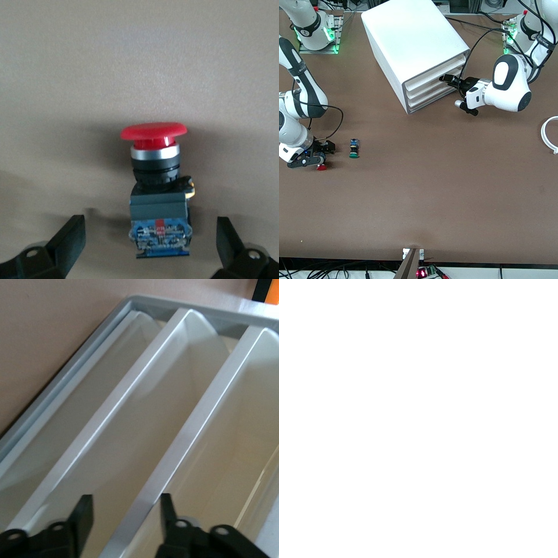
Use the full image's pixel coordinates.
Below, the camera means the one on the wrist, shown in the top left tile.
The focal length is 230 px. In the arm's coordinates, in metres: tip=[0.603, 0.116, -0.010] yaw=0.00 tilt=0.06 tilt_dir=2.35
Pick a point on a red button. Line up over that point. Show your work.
Red button: pixel (154, 140)
Spot straight below the gripper: (152, 222)
Gap right in the picture ≈ 0.005 m
Gap up in the picture ≈ 0.063 m
Picture right, in the arm's axes = (cos(yaw), sin(yaw)) = (cos(0.00), sin(0.00)) = (1.000, 0.000)
Picture up, in the arm's axes = (-sin(yaw), cos(yaw)) = (0.000, 1.000)
Move = gap right × picture right + gap up × picture up = 0.005 × (1.000, 0.000) + 0.063 × (0.000, 1.000) = (0.005, 0.063) m
Target = tip + move = (0.603, 0.116) + (0.005, 0.063) = (0.608, 0.179) m
Distance to move = √(0.005² + 0.063²) = 0.063 m
Lined up before the move (within 0.02 m)? 0.063 ≥ 0.02, so no
